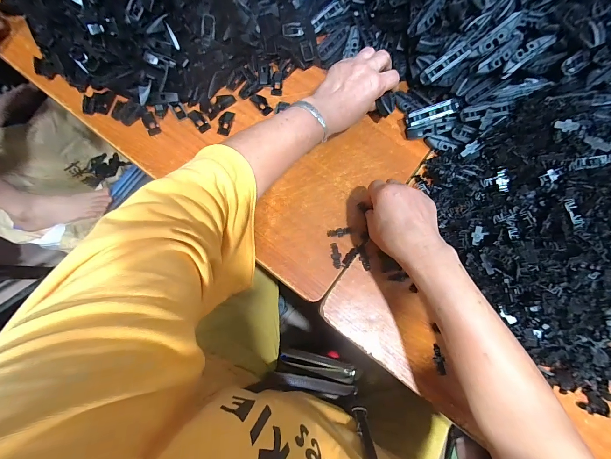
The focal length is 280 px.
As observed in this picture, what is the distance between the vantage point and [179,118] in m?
0.455

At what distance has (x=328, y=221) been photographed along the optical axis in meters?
0.413

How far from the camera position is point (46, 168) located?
837mm

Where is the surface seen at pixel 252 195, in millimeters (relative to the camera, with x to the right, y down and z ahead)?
(-56, -36, 304)

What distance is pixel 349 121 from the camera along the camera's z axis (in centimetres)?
38.5

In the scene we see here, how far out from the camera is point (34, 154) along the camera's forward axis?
810 mm

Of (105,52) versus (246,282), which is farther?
(105,52)

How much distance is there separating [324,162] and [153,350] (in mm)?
348

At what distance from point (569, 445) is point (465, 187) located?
0.290m

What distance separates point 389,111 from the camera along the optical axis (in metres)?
0.430

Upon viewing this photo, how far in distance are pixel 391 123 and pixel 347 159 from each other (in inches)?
3.94

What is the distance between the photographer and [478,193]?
392mm

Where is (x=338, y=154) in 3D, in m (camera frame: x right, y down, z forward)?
(0.052, -0.117, 0.445)

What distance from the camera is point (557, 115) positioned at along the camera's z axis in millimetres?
362

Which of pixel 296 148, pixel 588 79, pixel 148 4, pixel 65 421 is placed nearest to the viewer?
pixel 65 421

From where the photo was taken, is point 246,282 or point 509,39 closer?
point 246,282

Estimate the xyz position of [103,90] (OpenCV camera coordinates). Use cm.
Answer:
(-33.5, -23.0, 47.1)

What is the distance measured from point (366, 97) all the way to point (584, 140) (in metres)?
0.256

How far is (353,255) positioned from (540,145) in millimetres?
272

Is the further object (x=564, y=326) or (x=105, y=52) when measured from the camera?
(x=105, y=52)

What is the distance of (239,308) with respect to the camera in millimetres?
475

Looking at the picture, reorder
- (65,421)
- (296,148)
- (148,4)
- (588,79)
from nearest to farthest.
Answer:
(65,421) → (296,148) → (588,79) → (148,4)

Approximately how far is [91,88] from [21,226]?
17.84 inches
